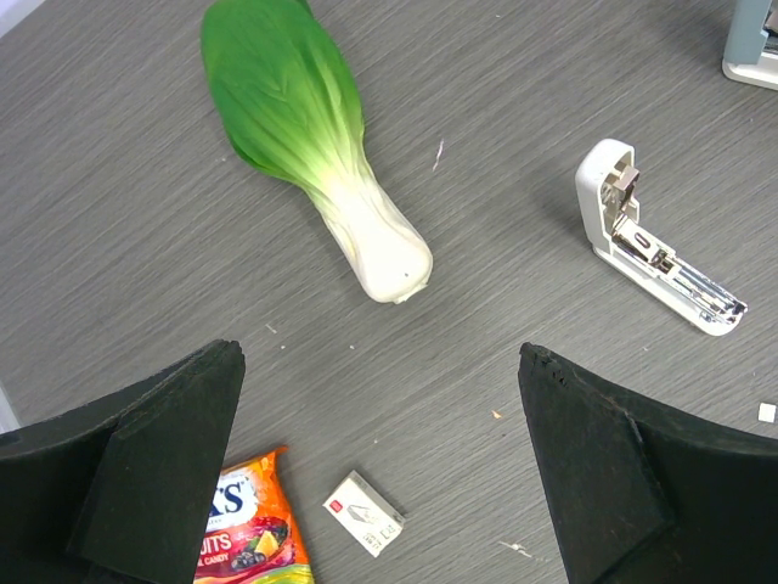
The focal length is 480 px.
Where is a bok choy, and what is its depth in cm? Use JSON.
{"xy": [282, 85], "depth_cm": 31.3}
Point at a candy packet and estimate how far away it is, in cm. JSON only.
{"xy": [252, 544], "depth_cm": 34.4}
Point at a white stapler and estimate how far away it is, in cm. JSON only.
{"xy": [605, 175], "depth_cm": 23.2}
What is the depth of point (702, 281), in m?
0.309
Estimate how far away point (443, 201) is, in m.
0.358
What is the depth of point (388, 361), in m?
0.360
